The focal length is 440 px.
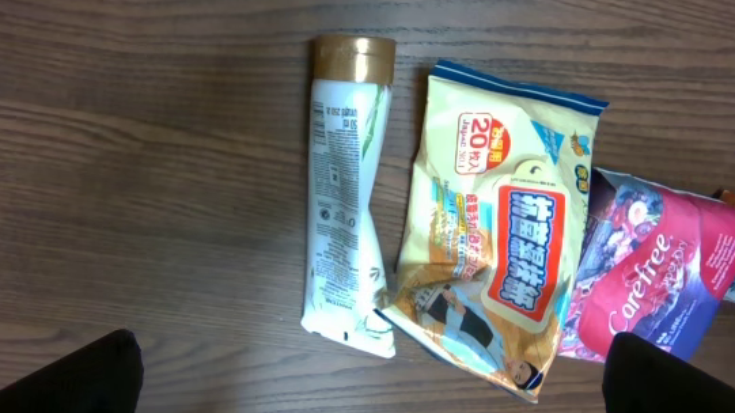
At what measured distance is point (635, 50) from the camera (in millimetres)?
305

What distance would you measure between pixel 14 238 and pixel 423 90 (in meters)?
0.298

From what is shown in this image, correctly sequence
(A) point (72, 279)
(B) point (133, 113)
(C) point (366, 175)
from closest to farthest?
(C) point (366, 175), (B) point (133, 113), (A) point (72, 279)

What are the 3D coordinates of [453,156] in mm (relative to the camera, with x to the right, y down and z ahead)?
(54, -32, 281)

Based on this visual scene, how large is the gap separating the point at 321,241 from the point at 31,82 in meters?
0.207

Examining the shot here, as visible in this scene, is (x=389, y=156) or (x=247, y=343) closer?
(x=389, y=156)

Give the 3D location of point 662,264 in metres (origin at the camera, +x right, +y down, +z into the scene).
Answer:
(0.194, 0.038, 0.290)

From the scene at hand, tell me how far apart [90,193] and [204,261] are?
88 mm

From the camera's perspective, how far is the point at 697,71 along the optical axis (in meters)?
0.315

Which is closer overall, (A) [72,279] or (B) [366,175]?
(B) [366,175]

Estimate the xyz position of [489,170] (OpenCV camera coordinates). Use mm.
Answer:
(77, -23, 279)

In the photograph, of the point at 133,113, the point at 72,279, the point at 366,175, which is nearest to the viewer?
the point at 366,175

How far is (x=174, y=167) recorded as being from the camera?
296 millimetres

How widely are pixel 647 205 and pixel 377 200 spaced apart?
0.579 ft

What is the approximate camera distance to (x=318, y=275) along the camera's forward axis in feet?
0.983

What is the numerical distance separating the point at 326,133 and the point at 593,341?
228 millimetres

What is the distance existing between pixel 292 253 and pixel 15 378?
0.232 meters

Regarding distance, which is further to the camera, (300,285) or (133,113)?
(300,285)

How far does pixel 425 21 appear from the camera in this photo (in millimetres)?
285

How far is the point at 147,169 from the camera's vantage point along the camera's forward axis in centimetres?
29.4

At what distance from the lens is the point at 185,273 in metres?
0.320

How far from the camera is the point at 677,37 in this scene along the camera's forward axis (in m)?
0.306

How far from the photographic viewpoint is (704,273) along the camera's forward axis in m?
0.296
